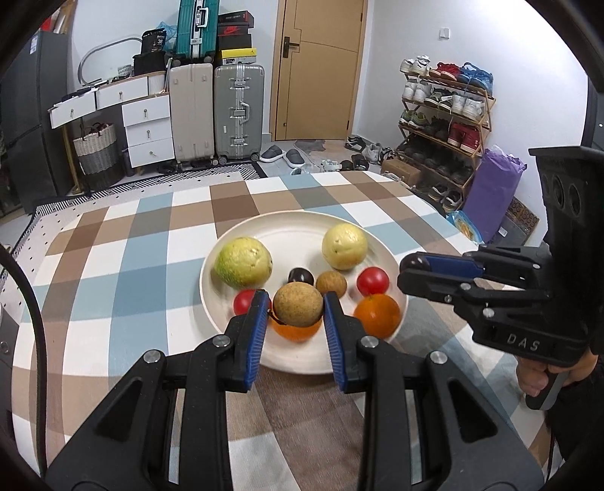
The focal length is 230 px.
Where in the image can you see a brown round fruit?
(298, 312)

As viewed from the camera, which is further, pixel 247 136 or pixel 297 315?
pixel 247 136

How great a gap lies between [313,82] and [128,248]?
2.25m

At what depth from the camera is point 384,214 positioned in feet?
1.18

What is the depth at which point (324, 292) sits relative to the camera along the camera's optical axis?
0.662 ft

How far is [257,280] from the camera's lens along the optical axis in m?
0.20

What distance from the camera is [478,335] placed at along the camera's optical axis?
0.09 m

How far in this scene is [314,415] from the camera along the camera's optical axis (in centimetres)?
13.3

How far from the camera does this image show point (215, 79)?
3.960 feet

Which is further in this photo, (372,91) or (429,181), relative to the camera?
(372,91)

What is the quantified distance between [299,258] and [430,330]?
0.541ft

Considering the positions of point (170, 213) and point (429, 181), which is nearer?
point (170, 213)

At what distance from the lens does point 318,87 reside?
1.93 m

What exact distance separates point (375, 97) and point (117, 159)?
2368 millimetres

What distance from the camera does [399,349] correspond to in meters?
0.18

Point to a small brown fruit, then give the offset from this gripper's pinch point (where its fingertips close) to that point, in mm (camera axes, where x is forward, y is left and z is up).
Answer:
(331, 283), offset (70, -32, -7)

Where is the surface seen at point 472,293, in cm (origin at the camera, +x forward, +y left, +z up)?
(10.1, -10.2, -3.3)

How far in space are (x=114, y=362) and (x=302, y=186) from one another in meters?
0.38

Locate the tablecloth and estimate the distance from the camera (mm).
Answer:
(132, 264), 227 mm

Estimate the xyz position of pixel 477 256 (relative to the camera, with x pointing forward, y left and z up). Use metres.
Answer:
(0.141, -0.144, -0.016)

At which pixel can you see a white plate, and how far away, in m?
(298, 238), 0.281 m

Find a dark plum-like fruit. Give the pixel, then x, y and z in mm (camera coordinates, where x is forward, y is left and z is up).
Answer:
[413, 261], at (150, -85, -18)
